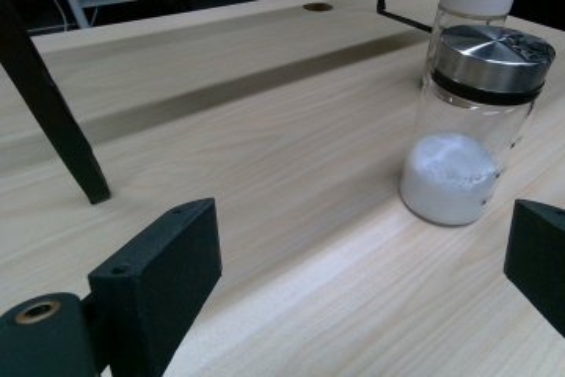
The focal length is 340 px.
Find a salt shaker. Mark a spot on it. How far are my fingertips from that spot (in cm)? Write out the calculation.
Where the fingertips would meet: at (363, 208), depth ~ 11.2 cm
Salt shaker: at (493, 60), depth ~ 14.0 cm
Forward = object depth - fingertip depth = 14.0 - 11.2 = 2.8 cm
Right of the fingertips ~ 5.7 cm
Down from the fingertips ~ -5.9 cm
Straight-line distance = sqrt(forward**2 + right**2 + down**2) = sqrt(2.8**2 + 5.7**2 + (-5.9)**2) = 8.7 cm
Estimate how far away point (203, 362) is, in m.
0.14
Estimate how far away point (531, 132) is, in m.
0.28
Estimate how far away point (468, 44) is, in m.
0.15
